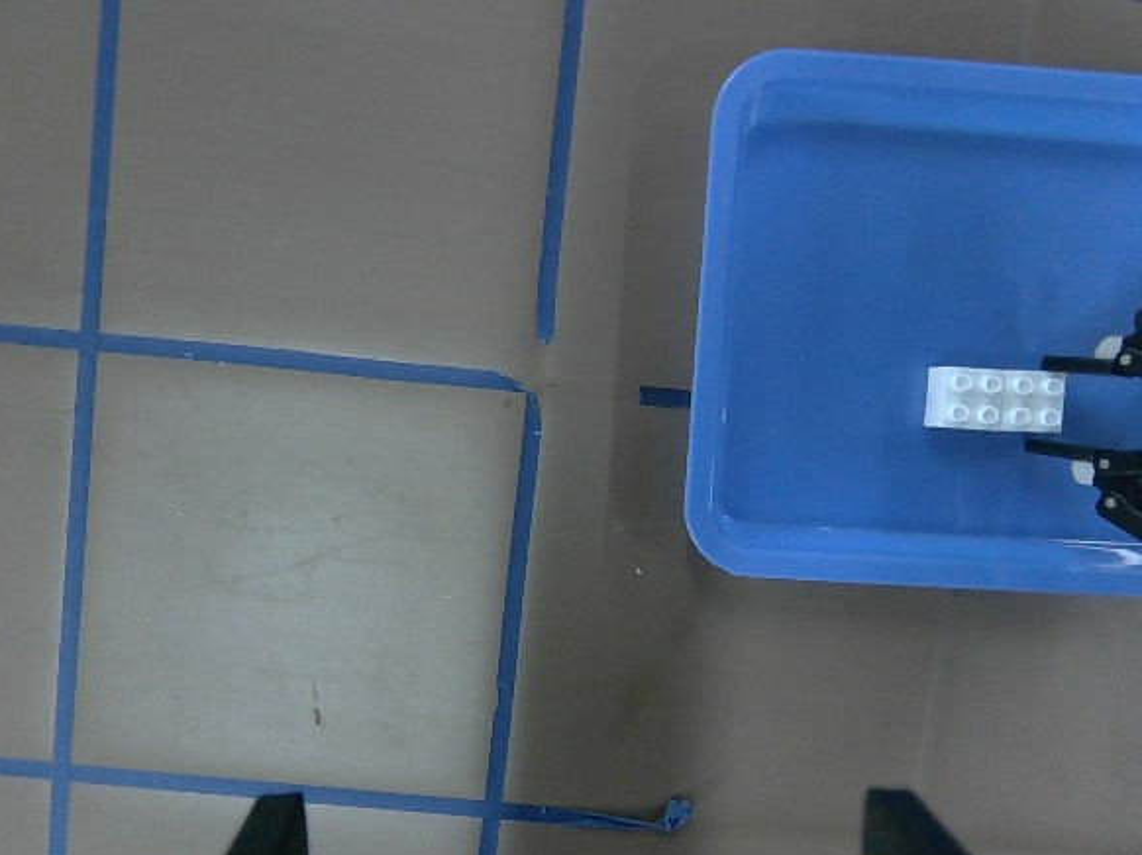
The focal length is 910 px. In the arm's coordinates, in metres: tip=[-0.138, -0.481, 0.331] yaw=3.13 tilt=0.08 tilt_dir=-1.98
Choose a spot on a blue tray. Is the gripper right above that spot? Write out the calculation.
Blue tray: pixel (913, 214)
Going straight down, the gripper lands at: (529, 552)
Error right in the picture ~ 0.210 m
Error up in the picture ~ 0.178 m
Picture right, in the arm's axes = (cos(yaw), sin(yaw)) = (cos(3.13), sin(3.13)) = (-1.000, 0.012)
Picture up, in the arm's axes = (-sin(yaw), cos(yaw)) = (-0.012, -1.000)
Move = error right * picture right + error up * picture up = 0.210 * (-1.000, 0.012) + 0.178 * (-0.012, -1.000) = (-0.212, -0.175) m
Target = tip + move = (-0.138, -0.481) + (-0.212, -0.175) = (-0.350, -0.656) m
Length of the move = sqrt((-0.212)**2 + (-0.175)**2) = 0.275 m
Lined up (within 0.02 m)? 0.275 >= 0.02, so no
